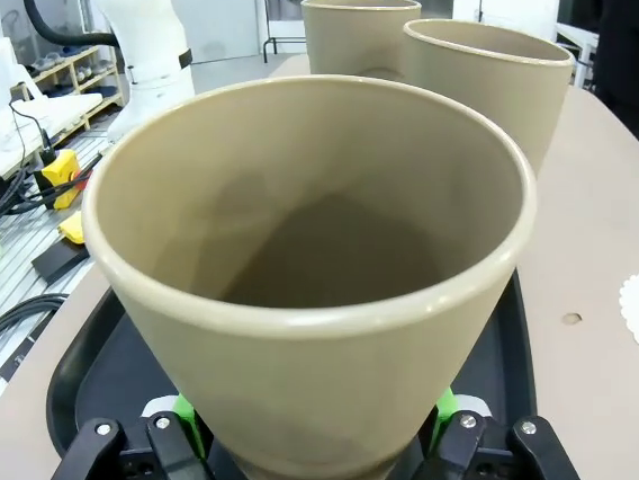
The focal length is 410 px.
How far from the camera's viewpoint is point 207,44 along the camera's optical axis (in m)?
3.70

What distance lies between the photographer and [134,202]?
0.273 ft

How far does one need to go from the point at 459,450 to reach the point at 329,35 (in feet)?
0.82

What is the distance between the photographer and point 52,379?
190 millimetres

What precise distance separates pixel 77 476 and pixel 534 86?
0.653ft

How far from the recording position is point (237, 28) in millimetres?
3602

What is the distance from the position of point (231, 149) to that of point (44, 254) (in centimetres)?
55.1

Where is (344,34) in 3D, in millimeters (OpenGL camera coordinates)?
(17, 133, -242)

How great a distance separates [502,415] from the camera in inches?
7.32

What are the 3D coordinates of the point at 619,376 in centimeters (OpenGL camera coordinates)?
(18.9, -8.4, -19.7)

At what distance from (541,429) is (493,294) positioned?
55mm

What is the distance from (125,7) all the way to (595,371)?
2.162 feet

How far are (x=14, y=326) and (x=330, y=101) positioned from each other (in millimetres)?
531

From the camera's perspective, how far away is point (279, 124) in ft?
0.35

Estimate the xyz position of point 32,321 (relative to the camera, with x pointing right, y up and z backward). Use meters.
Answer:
(-0.367, -0.102, -0.424)

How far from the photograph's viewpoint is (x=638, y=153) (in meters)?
0.43

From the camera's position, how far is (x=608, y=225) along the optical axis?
311mm

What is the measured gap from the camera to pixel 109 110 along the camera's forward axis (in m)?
2.89

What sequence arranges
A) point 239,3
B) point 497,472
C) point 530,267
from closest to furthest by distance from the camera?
point 497,472 → point 530,267 → point 239,3

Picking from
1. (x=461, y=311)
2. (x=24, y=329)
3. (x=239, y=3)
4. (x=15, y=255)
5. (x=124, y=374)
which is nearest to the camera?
(x=461, y=311)

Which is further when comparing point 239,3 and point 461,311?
point 239,3

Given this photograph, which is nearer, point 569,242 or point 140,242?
point 140,242
